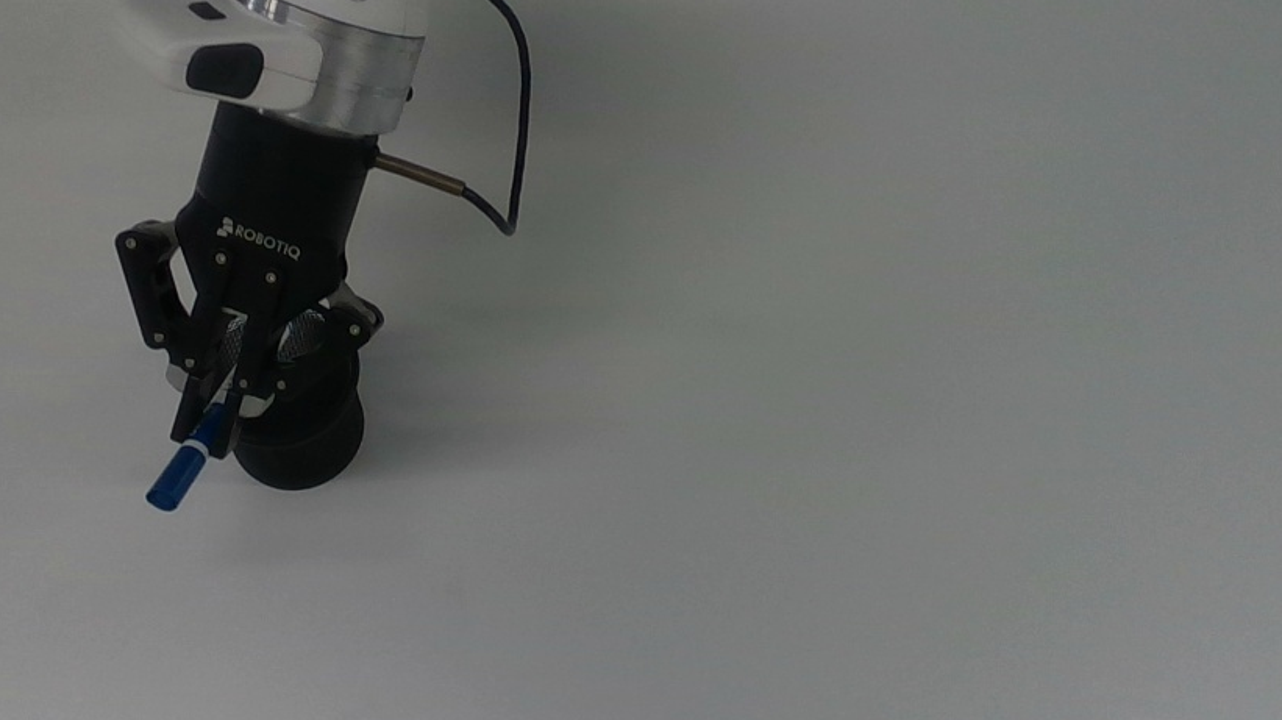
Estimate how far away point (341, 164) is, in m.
0.623
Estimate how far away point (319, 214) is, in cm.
62.7
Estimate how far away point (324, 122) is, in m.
0.617
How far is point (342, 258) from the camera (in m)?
0.663
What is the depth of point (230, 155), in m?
0.618
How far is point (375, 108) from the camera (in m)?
0.614
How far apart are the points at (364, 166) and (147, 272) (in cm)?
11.8
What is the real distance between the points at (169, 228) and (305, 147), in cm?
9.5
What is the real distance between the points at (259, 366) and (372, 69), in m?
0.159
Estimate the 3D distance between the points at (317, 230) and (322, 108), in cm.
6.0
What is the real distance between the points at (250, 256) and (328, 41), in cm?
11.9
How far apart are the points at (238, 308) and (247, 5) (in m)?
0.148
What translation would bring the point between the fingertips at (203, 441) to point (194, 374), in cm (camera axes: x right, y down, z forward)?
-0.1, -3.5, -1.6
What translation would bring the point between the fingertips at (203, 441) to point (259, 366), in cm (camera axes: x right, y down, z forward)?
3.3, -3.9, -2.8
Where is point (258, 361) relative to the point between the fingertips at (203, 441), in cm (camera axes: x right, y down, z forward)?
3.3, -4.2, -2.8
